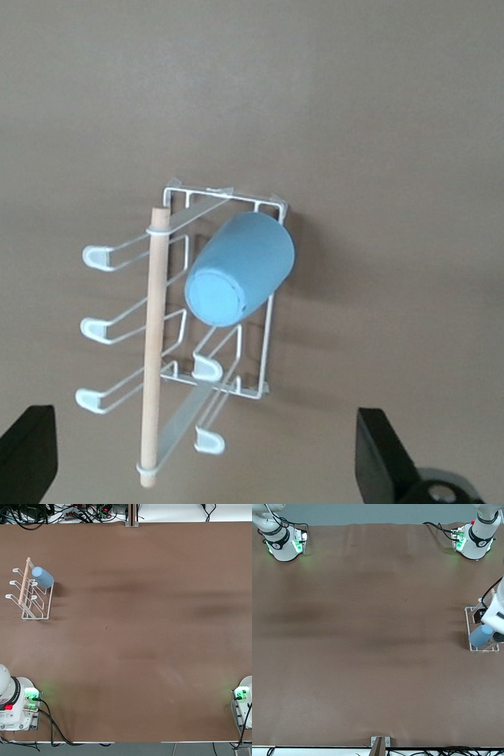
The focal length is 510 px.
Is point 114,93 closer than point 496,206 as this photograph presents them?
No

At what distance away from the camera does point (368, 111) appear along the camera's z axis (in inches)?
19.36

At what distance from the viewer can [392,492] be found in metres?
0.12

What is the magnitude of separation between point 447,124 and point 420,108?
28 millimetres

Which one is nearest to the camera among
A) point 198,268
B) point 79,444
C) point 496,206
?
point 198,268

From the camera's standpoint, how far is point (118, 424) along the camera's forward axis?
2.173 ft

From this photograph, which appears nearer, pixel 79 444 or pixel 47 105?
pixel 47 105

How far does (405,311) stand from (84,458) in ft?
1.55

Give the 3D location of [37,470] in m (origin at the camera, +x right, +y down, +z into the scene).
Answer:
(-0.058, 0.059, 0.136)

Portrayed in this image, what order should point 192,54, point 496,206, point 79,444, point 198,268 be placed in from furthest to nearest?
1. point 79,444
2. point 192,54
3. point 496,206
4. point 198,268

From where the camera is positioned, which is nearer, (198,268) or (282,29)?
(198,268)

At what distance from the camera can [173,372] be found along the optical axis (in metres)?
0.61

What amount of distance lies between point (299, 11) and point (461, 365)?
1.279ft

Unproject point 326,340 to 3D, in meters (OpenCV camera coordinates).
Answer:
(0.081, 0.097, 0.560)

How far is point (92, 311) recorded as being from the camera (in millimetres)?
630

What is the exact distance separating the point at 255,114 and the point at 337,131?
8.6 centimetres

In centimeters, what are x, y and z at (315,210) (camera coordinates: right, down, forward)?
(6.5, -4.3, 52.8)

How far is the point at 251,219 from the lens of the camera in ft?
1.54

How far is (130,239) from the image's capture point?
592 millimetres

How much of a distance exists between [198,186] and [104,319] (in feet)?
0.70

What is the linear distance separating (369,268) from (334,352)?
103mm

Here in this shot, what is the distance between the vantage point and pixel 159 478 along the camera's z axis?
0.67 meters

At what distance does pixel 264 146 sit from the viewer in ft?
1.72
